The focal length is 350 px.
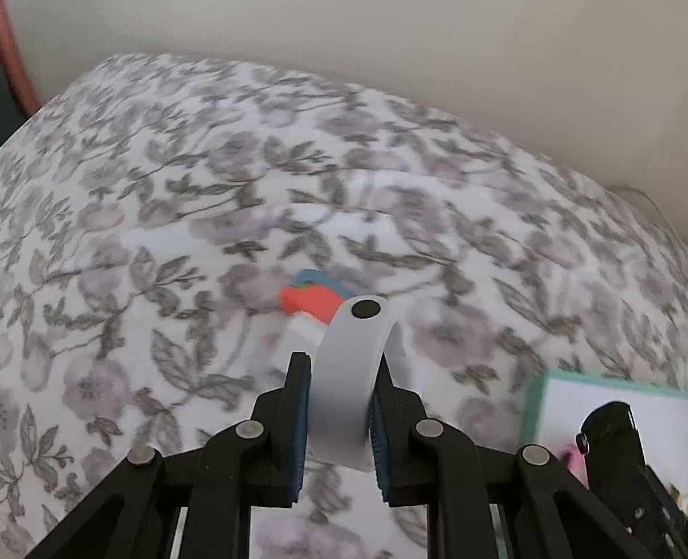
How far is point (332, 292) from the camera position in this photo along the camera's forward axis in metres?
0.261

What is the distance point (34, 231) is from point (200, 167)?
0.230 metres

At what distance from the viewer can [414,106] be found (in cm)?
41.5

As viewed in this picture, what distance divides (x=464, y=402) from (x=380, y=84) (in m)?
0.422

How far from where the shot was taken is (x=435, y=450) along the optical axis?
0.068 meters

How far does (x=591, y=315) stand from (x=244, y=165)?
38.7 cm

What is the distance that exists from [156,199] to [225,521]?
35.0 centimetres

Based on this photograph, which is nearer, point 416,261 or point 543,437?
point 543,437

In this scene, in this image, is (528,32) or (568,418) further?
(528,32)

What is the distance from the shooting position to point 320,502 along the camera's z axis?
0.671ft

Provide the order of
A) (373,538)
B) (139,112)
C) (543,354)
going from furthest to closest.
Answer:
(139,112), (543,354), (373,538)

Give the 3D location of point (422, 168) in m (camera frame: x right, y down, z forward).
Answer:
(0.084, -0.119, 0.358)

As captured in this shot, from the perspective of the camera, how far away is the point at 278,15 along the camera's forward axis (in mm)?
410

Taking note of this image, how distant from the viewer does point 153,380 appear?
0.236m

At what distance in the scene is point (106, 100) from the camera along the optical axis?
0.430m

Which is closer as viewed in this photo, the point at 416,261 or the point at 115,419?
the point at 115,419

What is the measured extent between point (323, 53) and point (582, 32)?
0.361 m

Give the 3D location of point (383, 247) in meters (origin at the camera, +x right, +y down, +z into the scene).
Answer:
(0.035, -0.027, 0.304)

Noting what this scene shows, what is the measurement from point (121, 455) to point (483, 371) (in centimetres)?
28.8

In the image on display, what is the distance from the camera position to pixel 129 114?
15.91 inches

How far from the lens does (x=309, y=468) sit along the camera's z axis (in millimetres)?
216

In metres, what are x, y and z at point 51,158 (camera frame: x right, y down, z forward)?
(-0.430, -0.176, 0.362)

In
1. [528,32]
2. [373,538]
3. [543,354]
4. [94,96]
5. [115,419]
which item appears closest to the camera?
[373,538]
